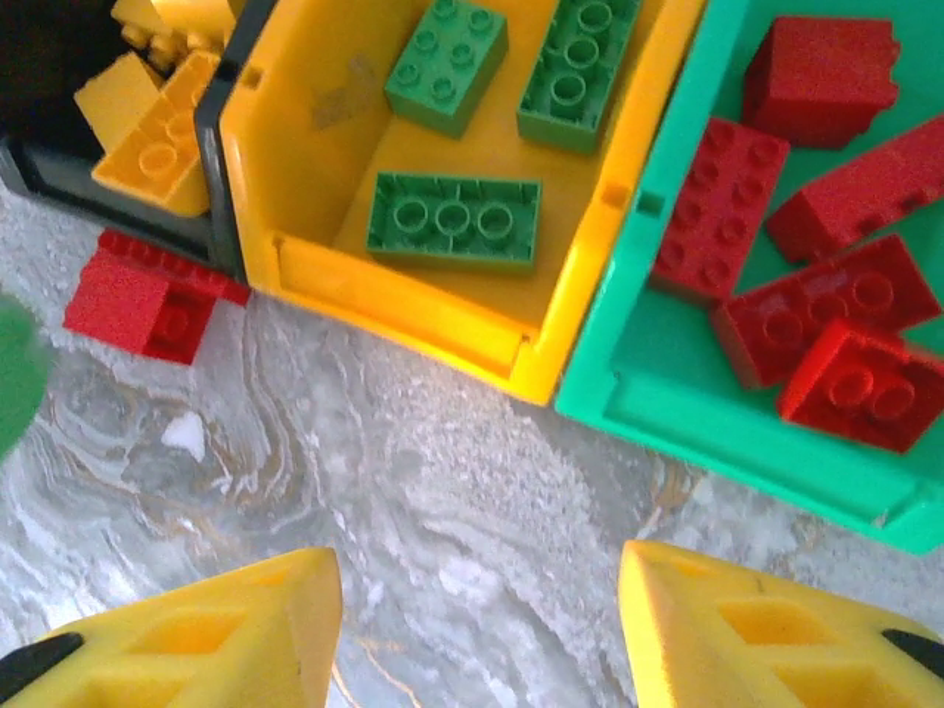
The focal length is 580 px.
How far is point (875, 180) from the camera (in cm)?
18.5
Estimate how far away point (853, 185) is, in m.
0.186
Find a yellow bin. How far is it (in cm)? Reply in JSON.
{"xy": [310, 126], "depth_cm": 20.0}
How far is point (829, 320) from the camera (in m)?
0.192
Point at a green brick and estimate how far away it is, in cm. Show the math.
Location: (444, 73)
Edge pixels: (409, 42), (487, 84)
Size in pixels = sqrt((487 - 409)**2 + (84 - 42)**2) = 89 px
True size ~ 3.5 cm
Depth = focal length * true size / size in pixels = 580 * 3.5 / 89 = 22.8 cm
